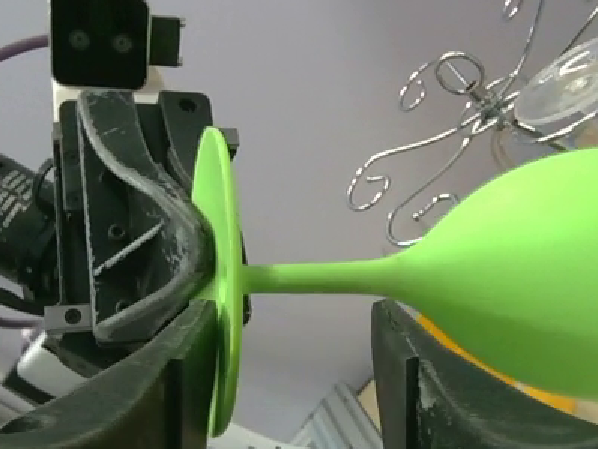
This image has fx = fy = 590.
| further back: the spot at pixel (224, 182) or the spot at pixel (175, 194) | the spot at pixel (175, 194) |
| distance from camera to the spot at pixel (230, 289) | 5.4 inches |
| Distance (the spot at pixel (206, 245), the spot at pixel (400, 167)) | 28.1 inches |
